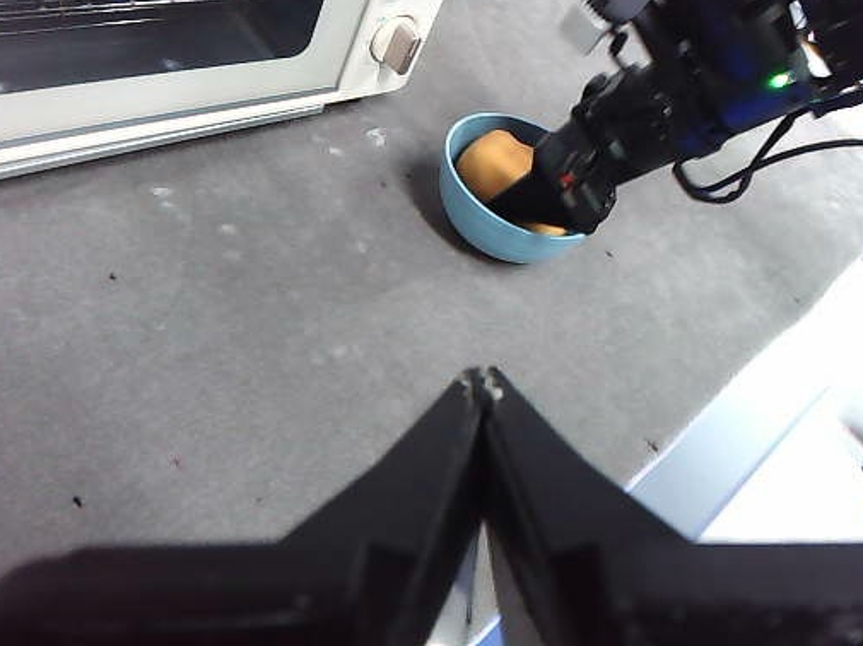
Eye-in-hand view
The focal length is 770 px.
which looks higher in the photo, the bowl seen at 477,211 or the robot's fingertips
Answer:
the bowl seen at 477,211
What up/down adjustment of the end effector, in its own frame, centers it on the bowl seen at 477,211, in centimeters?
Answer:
8.6 down
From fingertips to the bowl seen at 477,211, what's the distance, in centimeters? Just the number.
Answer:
37.3
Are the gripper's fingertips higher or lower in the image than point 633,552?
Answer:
higher
